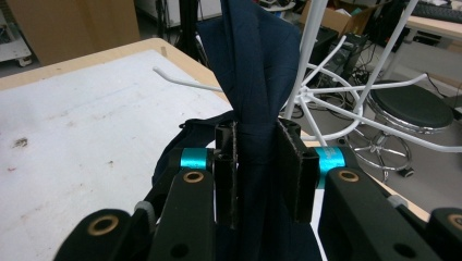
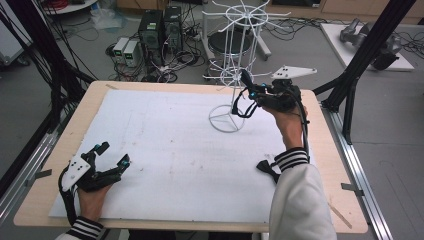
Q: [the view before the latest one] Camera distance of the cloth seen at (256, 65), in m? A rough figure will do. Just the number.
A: 0.10
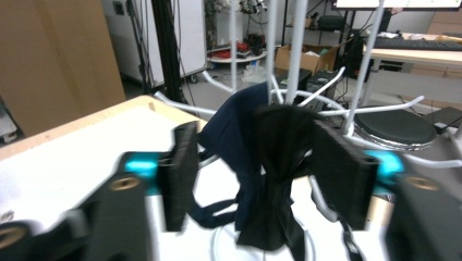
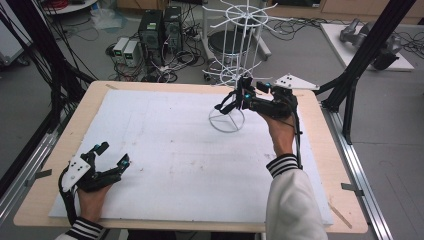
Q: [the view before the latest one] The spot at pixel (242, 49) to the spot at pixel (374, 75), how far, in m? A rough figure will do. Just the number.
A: 1.71
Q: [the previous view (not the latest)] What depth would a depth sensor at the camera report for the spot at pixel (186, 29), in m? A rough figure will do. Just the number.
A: 2.38
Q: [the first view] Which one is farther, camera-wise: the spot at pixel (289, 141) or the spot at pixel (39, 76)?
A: spot at pixel (39, 76)
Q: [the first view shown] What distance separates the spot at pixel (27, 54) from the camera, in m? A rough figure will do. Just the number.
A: 1.70
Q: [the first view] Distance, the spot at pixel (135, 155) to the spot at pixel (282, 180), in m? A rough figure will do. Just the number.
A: 0.34
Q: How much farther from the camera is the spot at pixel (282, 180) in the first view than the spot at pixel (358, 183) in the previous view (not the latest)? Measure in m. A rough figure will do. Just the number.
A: 0.02
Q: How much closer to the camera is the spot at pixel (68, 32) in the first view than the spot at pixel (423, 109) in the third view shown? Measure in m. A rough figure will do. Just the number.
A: 0.38
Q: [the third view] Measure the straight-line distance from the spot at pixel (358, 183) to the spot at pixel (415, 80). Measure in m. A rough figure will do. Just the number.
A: 1.83
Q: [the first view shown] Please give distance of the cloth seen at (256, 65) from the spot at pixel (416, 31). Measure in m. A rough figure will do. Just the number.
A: 1.69
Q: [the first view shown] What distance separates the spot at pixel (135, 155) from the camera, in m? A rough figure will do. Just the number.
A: 0.38
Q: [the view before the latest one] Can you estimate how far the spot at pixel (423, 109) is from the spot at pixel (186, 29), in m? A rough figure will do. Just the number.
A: 2.31
